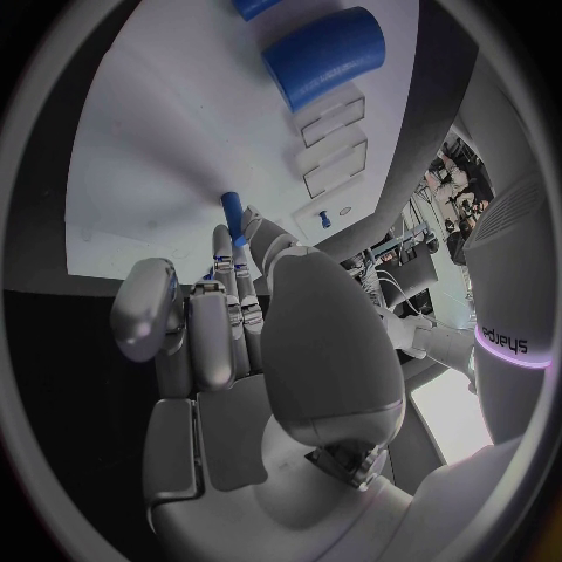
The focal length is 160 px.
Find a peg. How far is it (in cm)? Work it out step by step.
Location: (233, 213)
Edge pixels: (228, 192), (242, 245)
Apparent size = √((242 − 228)² + (245 − 192)²) = 55 px
Physical size ≈ 4.3 cm
Distance = focal length × physical size ÷ apparent size = 160 × 4.3 ÷ 55 = 12.5 cm
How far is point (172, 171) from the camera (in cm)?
9.3
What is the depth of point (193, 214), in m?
0.141
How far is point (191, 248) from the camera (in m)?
0.190
